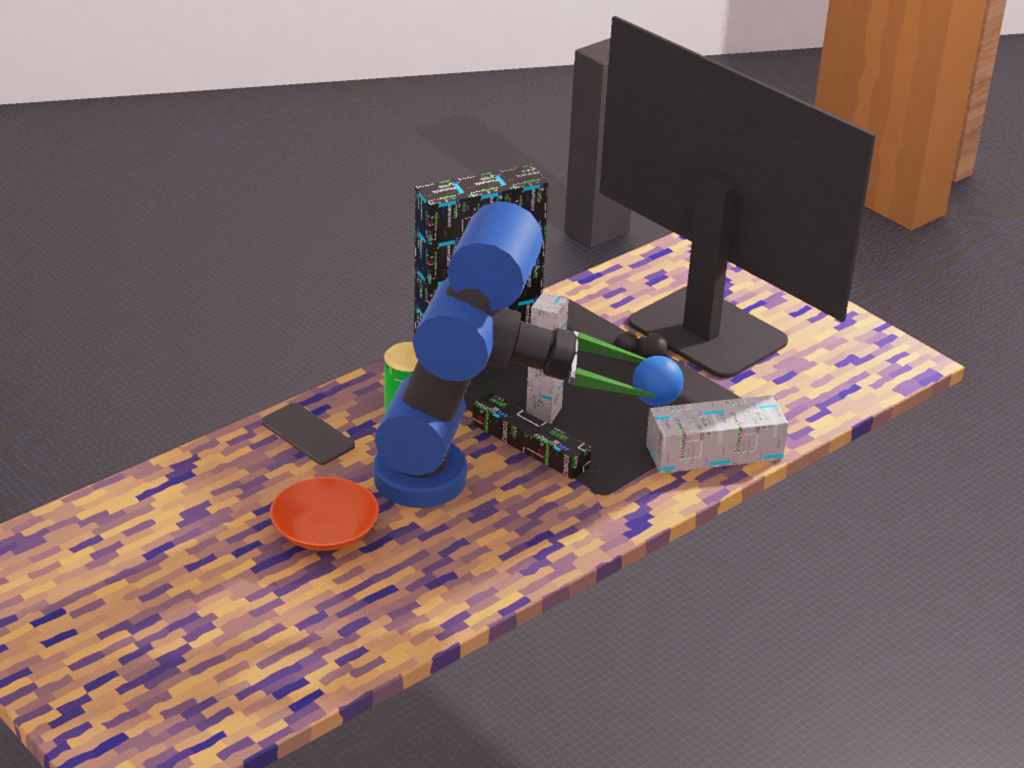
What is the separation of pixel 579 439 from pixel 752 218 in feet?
1.408

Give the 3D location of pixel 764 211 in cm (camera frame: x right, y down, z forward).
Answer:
(37.8, -25.8, 285.9)

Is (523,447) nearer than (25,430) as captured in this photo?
Yes

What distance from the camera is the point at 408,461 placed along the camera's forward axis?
103.90 inches

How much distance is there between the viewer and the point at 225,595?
2.513 m

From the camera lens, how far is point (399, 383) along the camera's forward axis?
2776mm

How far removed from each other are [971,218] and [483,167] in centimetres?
131.6

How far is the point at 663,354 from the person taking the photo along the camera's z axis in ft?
9.785

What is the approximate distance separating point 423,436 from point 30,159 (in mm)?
2896

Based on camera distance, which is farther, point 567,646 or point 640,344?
point 567,646

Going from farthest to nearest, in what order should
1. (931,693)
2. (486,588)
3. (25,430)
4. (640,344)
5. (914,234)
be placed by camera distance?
(914,234), (25,430), (931,693), (640,344), (486,588)

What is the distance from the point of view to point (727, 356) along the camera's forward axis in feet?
9.814

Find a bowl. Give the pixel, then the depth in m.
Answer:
(324, 512), 2.653 m

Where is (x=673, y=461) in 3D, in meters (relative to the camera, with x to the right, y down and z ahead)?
(0.232, 0.111, 2.747)

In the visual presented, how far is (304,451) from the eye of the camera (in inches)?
108.66

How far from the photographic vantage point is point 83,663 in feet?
7.874

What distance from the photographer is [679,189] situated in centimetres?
297.7

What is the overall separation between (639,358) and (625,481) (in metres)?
0.255
